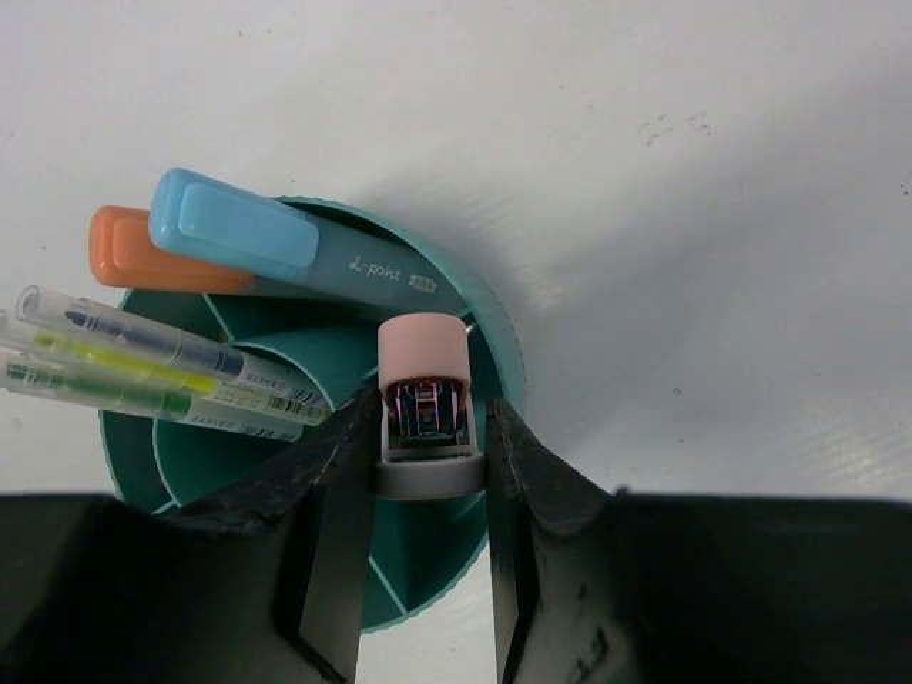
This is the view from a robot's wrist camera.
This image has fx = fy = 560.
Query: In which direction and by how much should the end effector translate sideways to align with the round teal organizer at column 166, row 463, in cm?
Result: left 8.2 cm
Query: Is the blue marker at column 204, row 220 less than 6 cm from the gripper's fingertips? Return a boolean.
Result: false
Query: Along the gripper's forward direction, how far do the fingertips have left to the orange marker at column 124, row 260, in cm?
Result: about 3.6 cm
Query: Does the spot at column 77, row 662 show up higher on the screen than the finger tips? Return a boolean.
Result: false
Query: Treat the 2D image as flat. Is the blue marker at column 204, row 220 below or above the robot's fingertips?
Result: above
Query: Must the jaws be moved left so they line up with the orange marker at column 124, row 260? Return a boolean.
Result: true
